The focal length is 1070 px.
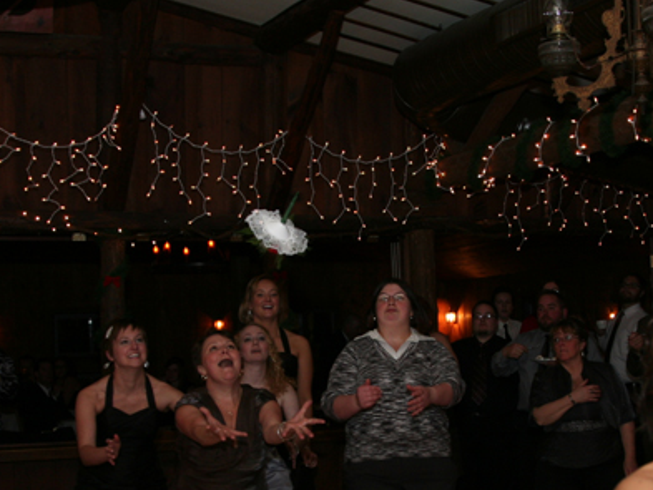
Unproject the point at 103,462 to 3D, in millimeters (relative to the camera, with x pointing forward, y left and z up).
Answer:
(4233, 881, -866)

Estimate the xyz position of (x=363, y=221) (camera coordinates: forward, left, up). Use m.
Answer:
(7.58, -0.26, 0.16)

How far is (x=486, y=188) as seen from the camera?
743 centimetres

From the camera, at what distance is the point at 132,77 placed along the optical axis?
22.1 ft

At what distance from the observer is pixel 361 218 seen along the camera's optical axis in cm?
759

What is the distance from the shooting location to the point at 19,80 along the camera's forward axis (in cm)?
725

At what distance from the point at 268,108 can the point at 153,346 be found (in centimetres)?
423

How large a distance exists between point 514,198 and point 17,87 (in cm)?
358

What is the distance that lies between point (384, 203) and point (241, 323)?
3.27 meters

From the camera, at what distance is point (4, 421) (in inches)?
288

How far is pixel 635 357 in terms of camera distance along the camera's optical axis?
5658 mm

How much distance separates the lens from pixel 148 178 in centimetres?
737

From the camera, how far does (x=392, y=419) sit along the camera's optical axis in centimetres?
417

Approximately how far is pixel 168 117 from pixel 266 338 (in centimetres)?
344

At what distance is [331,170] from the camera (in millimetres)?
7748

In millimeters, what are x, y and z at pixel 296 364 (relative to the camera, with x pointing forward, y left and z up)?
(4974, 137, -561)
